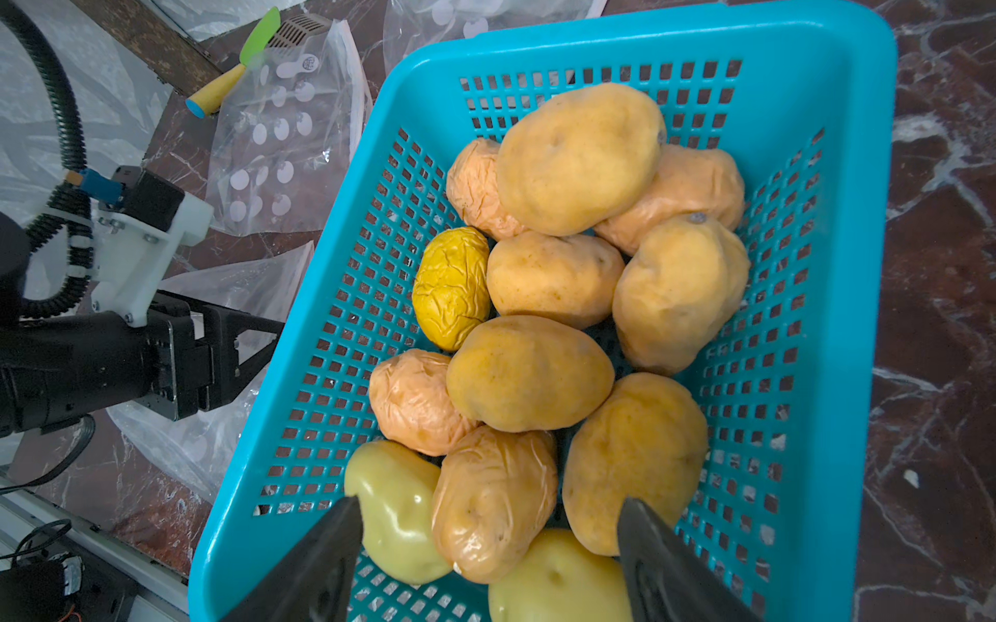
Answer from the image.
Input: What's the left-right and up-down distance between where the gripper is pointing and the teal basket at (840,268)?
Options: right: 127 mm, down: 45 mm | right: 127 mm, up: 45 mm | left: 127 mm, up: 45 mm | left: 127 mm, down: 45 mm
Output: right: 127 mm, up: 45 mm
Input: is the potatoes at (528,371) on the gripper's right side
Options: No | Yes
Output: Yes
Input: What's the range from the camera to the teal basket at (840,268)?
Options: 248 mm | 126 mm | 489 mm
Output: 126 mm
